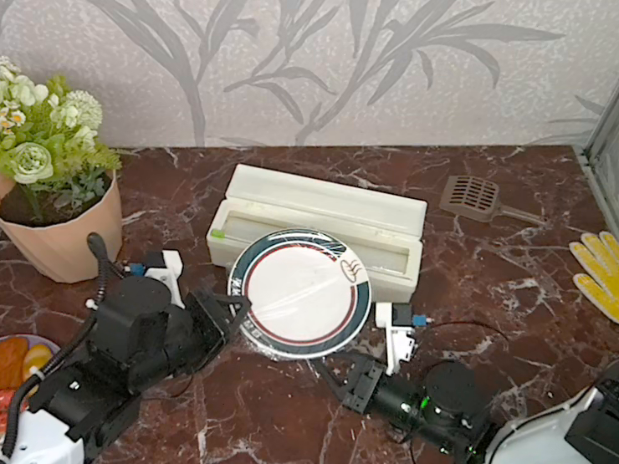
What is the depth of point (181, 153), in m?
1.230
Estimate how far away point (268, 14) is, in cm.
104.7
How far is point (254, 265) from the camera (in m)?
0.810
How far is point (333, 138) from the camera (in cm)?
125.6
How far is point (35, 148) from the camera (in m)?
0.834
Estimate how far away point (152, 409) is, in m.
0.902
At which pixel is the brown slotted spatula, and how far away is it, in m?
(473, 196), 1.127 m
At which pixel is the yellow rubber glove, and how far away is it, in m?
(611, 292), 1.016 m
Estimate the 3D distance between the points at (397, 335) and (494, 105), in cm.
62.2
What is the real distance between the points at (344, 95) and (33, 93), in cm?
57.3
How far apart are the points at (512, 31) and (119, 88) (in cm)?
71.7
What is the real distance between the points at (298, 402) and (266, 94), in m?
0.572
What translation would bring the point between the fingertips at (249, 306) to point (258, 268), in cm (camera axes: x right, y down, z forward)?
1.1, -4.4, 3.4
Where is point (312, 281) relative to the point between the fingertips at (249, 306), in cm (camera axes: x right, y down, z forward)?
8.0, -2.9, 2.0
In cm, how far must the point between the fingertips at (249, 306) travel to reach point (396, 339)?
18.8
